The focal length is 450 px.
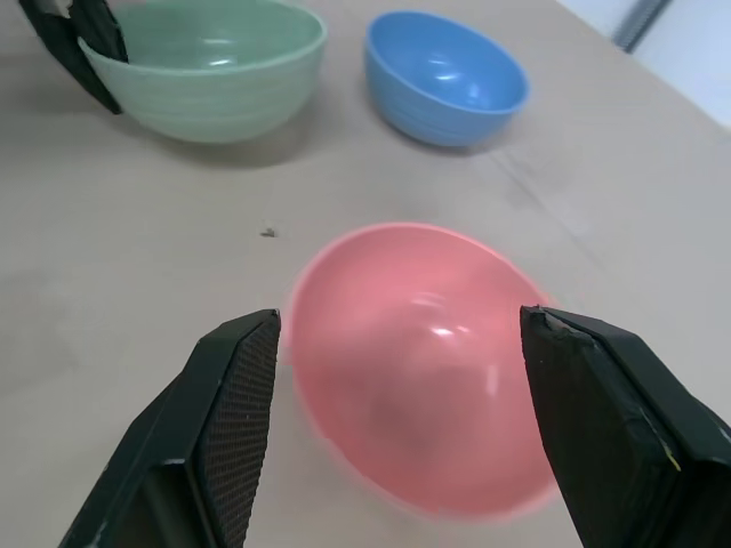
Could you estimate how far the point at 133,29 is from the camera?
265 mm

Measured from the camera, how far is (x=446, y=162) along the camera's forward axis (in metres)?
0.343

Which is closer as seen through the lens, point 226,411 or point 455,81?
point 226,411

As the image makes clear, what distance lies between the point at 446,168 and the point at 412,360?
0.170 meters

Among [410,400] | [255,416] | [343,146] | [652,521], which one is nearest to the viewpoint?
[652,521]

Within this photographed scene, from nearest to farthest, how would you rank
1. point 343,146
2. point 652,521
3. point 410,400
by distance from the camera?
1. point 652,521
2. point 410,400
3. point 343,146

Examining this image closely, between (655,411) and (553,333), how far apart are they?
2.4 centimetres

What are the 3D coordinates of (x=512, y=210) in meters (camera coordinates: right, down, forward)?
(0.113, -0.047, 0.334)

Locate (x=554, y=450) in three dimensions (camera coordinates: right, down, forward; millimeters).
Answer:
(35, 32, 81)

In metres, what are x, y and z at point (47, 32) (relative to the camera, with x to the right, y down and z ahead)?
(-0.155, -0.120, 0.221)

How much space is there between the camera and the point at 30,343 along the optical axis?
0.188m

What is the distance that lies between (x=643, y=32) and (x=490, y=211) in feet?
1.978

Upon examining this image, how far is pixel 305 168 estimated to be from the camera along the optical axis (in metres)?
0.294

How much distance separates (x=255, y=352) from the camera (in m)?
0.084

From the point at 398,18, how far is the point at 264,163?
0.160 meters

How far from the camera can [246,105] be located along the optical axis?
0.232 meters

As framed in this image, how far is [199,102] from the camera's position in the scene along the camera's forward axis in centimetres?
22.1

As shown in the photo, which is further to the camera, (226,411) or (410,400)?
(410,400)

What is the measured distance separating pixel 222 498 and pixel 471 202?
292 mm

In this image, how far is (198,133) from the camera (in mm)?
238

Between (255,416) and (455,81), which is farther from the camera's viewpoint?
(455,81)

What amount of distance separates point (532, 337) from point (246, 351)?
58 mm

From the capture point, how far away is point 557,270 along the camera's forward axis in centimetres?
31.1
